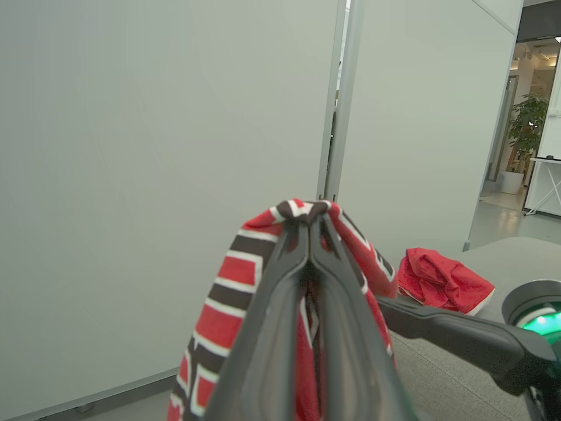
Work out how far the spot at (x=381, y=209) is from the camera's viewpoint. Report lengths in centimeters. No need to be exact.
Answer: 98 centimeters.
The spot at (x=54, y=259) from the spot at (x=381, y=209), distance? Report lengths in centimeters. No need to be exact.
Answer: 91 centimeters.
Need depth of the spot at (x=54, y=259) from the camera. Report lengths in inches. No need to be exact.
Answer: 22 inches.
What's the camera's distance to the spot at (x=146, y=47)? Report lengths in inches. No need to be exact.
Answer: 21 inches.
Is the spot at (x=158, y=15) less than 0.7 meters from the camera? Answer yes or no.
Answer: Yes.
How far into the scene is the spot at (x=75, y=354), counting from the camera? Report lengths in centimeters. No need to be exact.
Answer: 62 centimeters.
